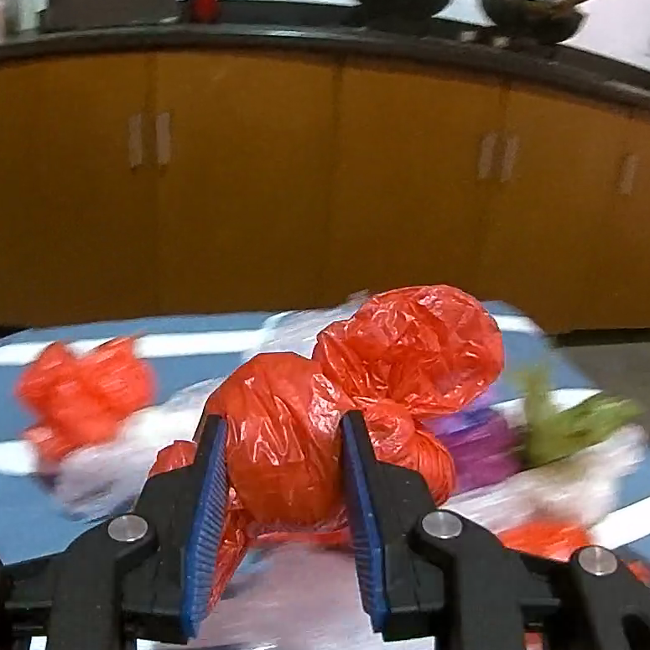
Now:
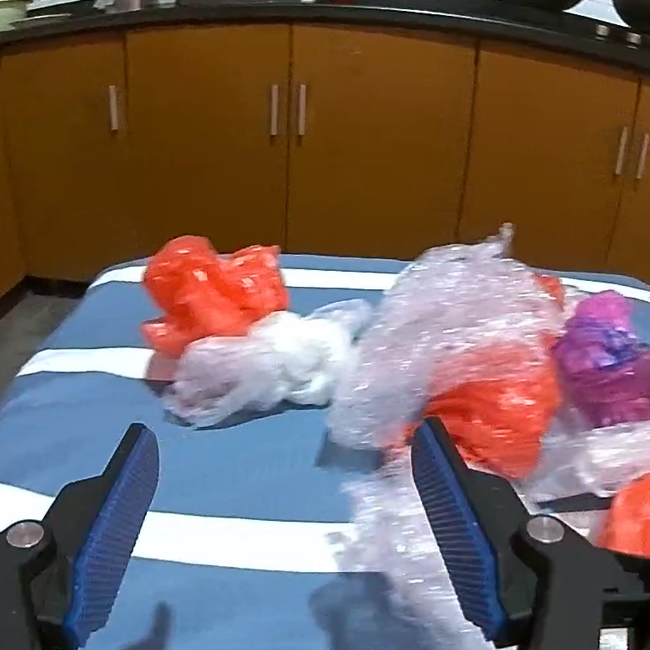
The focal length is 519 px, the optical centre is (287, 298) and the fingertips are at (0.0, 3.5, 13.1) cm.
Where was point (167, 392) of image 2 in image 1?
[56, 490]
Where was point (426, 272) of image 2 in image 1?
[281, 349]
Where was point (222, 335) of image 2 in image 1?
[95, 443]
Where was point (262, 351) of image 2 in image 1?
[134, 451]
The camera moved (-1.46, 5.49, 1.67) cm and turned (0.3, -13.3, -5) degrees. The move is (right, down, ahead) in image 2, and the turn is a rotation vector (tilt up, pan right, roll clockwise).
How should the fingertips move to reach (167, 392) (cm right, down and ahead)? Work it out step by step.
Same point in image 1: (56, 490)
Lens distortion: too large to triangulate
Depth ≈ 28.1 cm
Right of the camera ≈ -6.7 cm
Down from the camera ≈ 5.2 cm
Offset = (right, down, depth) − fingertips = (-6.7, 5.2, 28.1) − (0.0, 3.5, 13.1) = (-6.7, 1.7, 15.0) cm
Between the fingers? no
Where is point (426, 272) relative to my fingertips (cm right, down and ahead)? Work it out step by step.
Same point in image 1: (281, 349)
Lens distortion: small
With the camera's turn undone = (281, 349) rotated by (-0.3, 13.3, 5) degrees = (399, 358)
Parallax in y = 358 − 272 = 86 px
Pixels from centre = 358 − 298 = 60 px
Depth = (focal length × move down − pixels from centre × move ahead) ÷ parallax = (519 × 5.49 − 60 × 1.67) ÷ 86 = (2849.31 − 100.2) ÷ 86 = 2749.11 ÷ 86 = 32.0 cm
Right of the camera ≈ 8.8 cm
Down from the camera ≈ -1.7 cm
Offset = (right, down, depth) − fingertips = (8.8, -1.7, 32.0) − (0.0, 3.5, 13.1) = (8.8, -5.2, 18.9) cm
Between the fingers? no
